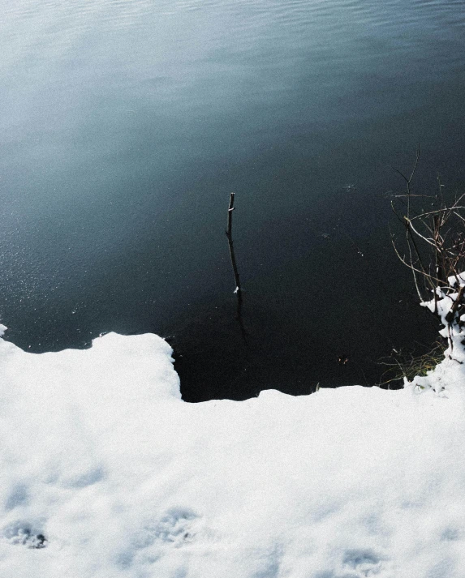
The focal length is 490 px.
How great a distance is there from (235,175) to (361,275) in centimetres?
300

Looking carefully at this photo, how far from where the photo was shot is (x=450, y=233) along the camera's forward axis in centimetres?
629

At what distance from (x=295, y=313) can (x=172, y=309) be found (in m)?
1.47

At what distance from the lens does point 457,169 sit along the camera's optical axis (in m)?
7.58

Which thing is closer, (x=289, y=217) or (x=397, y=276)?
(x=397, y=276)

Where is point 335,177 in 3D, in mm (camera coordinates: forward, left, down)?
(7750, -1616, -1744)

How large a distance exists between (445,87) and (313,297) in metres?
6.60

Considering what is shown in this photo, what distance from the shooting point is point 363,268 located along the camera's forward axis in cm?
615

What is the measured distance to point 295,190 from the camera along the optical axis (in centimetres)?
757

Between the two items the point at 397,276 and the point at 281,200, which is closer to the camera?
the point at 397,276

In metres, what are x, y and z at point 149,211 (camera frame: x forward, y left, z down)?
(7.46, 1.25, -1.18)

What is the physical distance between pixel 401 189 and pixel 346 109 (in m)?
3.00

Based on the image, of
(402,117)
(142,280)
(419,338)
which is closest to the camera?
(419,338)

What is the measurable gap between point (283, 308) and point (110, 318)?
2049 mm

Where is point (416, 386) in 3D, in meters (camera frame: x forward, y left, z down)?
(4.16, -1.55, 0.82)

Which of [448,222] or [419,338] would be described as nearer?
[419,338]

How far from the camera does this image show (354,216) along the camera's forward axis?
6.95 meters

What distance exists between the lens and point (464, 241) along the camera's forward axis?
389 centimetres

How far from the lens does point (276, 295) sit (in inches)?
237

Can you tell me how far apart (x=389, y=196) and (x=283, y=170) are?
5.79ft

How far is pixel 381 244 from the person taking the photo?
21.1 ft

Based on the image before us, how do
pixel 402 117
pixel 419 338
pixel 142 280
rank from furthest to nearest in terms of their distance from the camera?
pixel 402 117
pixel 142 280
pixel 419 338

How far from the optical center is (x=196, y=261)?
6.55 metres
